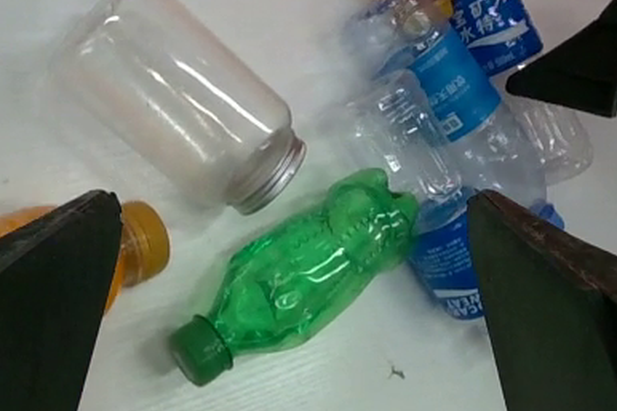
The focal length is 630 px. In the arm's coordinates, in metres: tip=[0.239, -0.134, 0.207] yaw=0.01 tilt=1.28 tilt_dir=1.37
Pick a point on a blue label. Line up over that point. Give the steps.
Blue label: at (438, 259)
Spot straight below the gripper: (73, 266)
Error right in the image ≈ 0.211 m
Error up in the image ≈ 0.011 m
Image right, in the arm's axes = (cos(yaw), sin(yaw)) = (cos(0.01), sin(0.01)) = (1.000, 0.010)
Image up, in the arm's axes = (-sin(yaw), cos(yaw)) = (-0.010, 1.000)
Move = error right × image right + error up × image up = 0.211 × (1.000, 0.010) + 0.011 × (-0.010, 1.000) = (0.211, 0.013) m
Target = tip + move = (0.239, -0.134) + (0.211, 0.013) = (0.450, -0.121) m
Length of the move = √(0.211² + 0.013²) = 0.211 m
Lined up to begin with (within 0.02 m)? 0.211 ≥ 0.02, so no
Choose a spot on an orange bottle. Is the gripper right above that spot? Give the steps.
Orange bottle: at (144, 253)
Spot straight below the gripper: (73, 266)
Error right in the image ≈ 0.022 m
Error up in the image ≈ 0.004 m
Image right, in the arm's axes = (cos(yaw), sin(yaw)) = (cos(0.01), sin(0.01)) = (1.000, 0.010)
Image up, in the arm's axes = (-sin(yaw), cos(yaw)) = (-0.010, 1.000)
Move = error right × image right + error up × image up = 0.022 × (1.000, 0.010) + 0.004 × (-0.010, 1.000) = (0.022, 0.004) m
Target = tip + move = (0.239, -0.134) + (0.022, 0.004) = (0.261, -0.130) m
Length of the move = √(0.022² + 0.004²) = 0.022 m
Lined up (within 0.02 m)? 0.022 ≥ 0.02, so no
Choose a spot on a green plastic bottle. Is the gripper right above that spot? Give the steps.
Green plastic bottle: at (301, 272)
Spot straight below the gripper: (73, 266)
Error right in the image ≈ 0.108 m
Error up in the image ≈ -0.001 m
Image right, in the arm's axes = (cos(yaw), sin(yaw)) = (cos(0.01), sin(0.01)) = (1.000, 0.010)
Image up, in the arm's axes = (-sin(yaw), cos(yaw)) = (-0.010, 1.000)
Move = error right × image right + error up × image up = 0.108 × (1.000, 0.010) + (-0.001) × (-0.010, 1.000) = (0.108, 0.000) m
Target = tip + move = (0.239, -0.134) + (0.108, 0.000) = (0.347, -0.134) m
Length of the move = √(0.108² + 0.000²) = 0.108 m
Lined up (within 0.02 m)? 0.108 ≥ 0.02, so no
